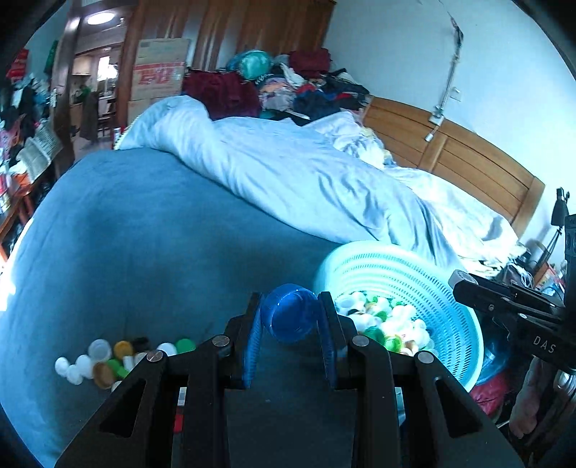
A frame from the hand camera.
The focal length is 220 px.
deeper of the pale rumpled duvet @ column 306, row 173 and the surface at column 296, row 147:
The surface at column 296, row 147
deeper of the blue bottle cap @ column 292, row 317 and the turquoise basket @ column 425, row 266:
The turquoise basket
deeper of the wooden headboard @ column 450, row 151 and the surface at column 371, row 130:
The surface at column 371, row 130
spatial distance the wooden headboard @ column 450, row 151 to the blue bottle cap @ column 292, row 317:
142.7 cm
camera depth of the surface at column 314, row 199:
66.9 cm
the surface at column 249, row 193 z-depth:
63.6 cm
